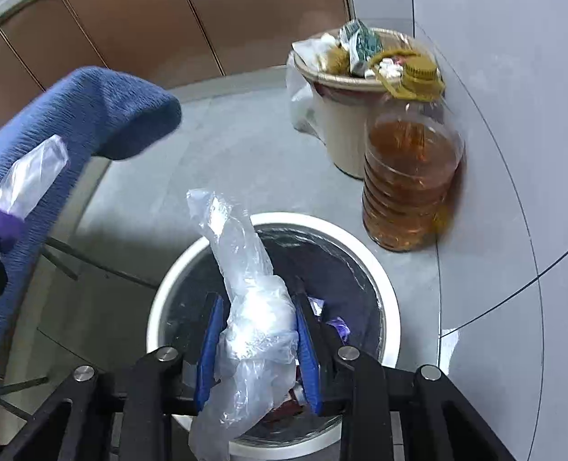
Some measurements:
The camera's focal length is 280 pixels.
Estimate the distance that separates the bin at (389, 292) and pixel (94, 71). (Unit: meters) 0.376 metres
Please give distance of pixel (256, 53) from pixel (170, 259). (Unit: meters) 0.691 metres
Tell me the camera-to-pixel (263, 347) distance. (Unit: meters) 0.086 metres
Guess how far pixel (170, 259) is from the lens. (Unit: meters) 0.623 metres
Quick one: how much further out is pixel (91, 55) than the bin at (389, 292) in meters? 0.470 metres
